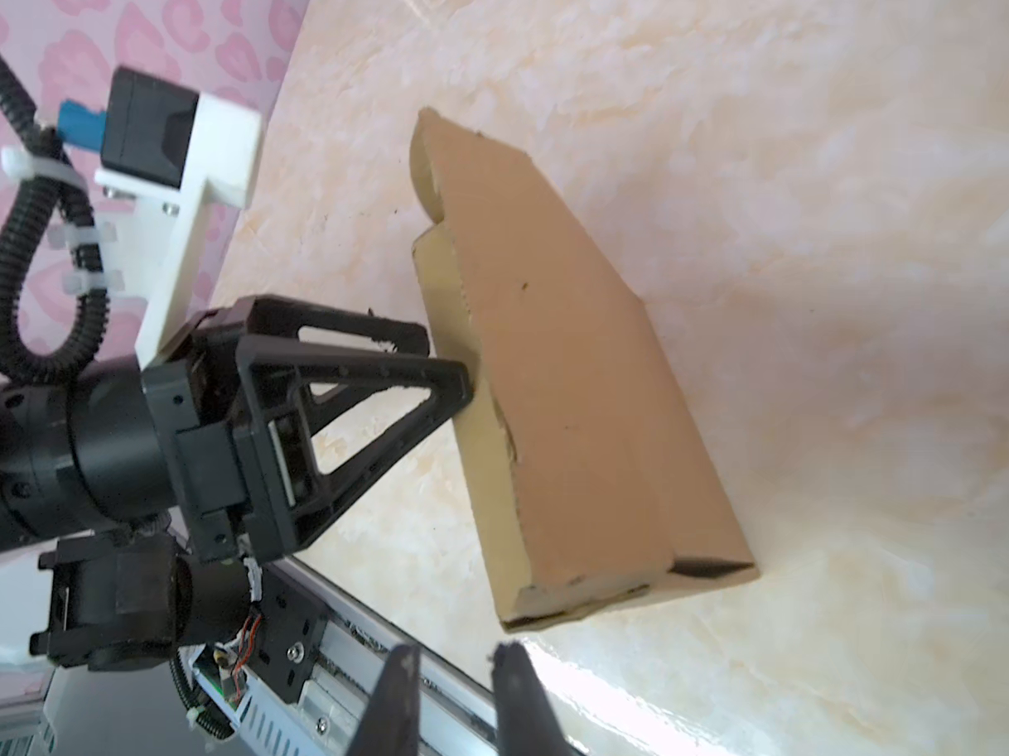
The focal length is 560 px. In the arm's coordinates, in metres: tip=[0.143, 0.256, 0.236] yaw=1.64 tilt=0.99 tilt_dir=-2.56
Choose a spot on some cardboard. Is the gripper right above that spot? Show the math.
Cardboard: at (603, 512)
Spot straight below the gripper: (737, 609)
Error right in the picture ≈ -0.002 m
Error up in the picture ≈ 0.031 m
Picture right, in the arm's axes = (cos(yaw), sin(yaw)) = (cos(1.64), sin(1.64)) = (-0.069, 0.998)
Picture up, in the arm's axes = (-sin(yaw), cos(yaw)) = (-0.998, -0.069)
Move = error right × picture right + error up × picture up = -0.002 × (-0.069, 0.998) + 0.031 × (-0.998, -0.069) = (-0.031, -0.004) m
New position = tip + move = (0.143, 0.256) + (-0.031, -0.004) = (0.112, 0.252) m
Distance to move = √((-0.031)² + (-0.004)²) = 0.031 m
Lined up (within 0.02 m)? 0.031 ≥ 0.02, so no
